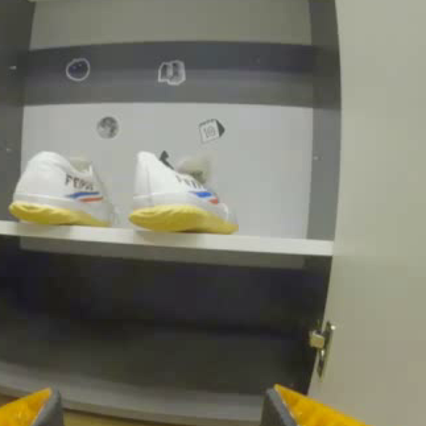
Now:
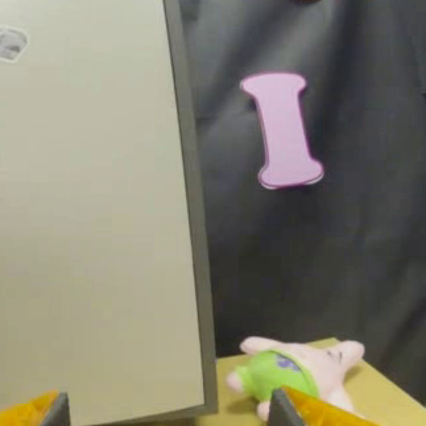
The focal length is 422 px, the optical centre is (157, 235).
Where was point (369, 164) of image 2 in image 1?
out of view
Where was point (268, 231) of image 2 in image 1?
hidden
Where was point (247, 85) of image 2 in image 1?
hidden
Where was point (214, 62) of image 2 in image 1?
hidden
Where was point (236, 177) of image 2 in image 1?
hidden
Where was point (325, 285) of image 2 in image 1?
out of view
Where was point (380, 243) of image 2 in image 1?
out of view
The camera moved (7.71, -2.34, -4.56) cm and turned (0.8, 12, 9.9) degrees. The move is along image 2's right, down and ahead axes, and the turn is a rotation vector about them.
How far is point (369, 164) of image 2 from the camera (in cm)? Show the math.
In image 1: out of view, so can't triangulate
Estimated depth ~ 94.4 cm
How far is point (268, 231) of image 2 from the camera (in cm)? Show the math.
In image 1: hidden, so can't triangulate
Estimated depth ~ 96.7 cm
